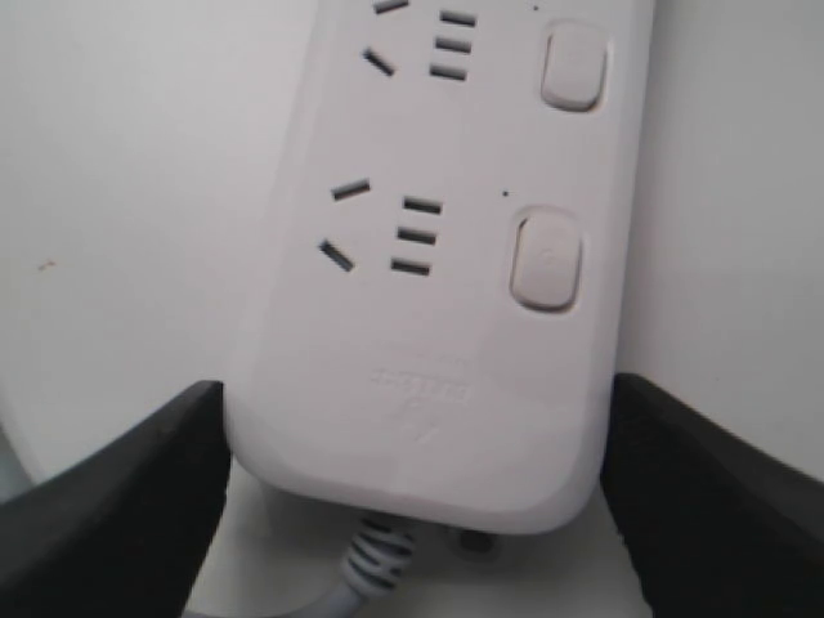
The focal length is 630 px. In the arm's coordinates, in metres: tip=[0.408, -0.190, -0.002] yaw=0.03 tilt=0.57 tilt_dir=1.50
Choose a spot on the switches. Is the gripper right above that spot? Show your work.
Switches: at (547, 258)
Going straight down, the gripper lands at: (418, 449)
Gap right in the picture ≈ 0.022 m
Gap up in the picture ≈ 0.034 m
Picture right, in the arm's axes = (cos(yaw), sin(yaw)) = (cos(0.03), sin(0.03)) = (1.000, 0.030)
Picture up, in the arm's axes = (-sin(yaw), cos(yaw)) = (-0.030, 1.000)
Move = gap right × picture right + gap up × picture up = 0.022 × (1.000, 0.030) + 0.034 × (-0.030, 1.000) = (0.021, 0.035) m
Target = tip + move = (0.408, -0.190) + (0.021, 0.035) = (0.429, -0.155) m
Distance to move = √(0.021² + 0.035²) = 0.041 m
Lined up (within 0.02 m)? 0.041 ≥ 0.02, so no
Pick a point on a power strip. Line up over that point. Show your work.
Power strip: at (438, 323)
Going straight down, the gripper lands at: (418, 449)
Gap right in the picture ≈ 0.003 m
Gap up in the picture ≈ 0.022 m
Picture right, in the arm's axes = (cos(yaw), sin(yaw)) = (cos(0.03), sin(0.03)) = (1.000, 0.030)
Picture up, in the arm's axes = (-sin(yaw), cos(yaw)) = (-0.030, 1.000)
Move = gap right × picture right + gap up × picture up = 0.003 × (1.000, 0.030) + 0.022 × (-0.030, 1.000) = (0.002, 0.022) m
Target = tip + move = (0.408, -0.190) + (0.002, 0.022) = (0.410, -0.168) m
Distance to move = √(0.002² + 0.022²) = 0.022 m
Lined up before the move (within 0.02 m)? 0.022 ≥ 0.02, so no
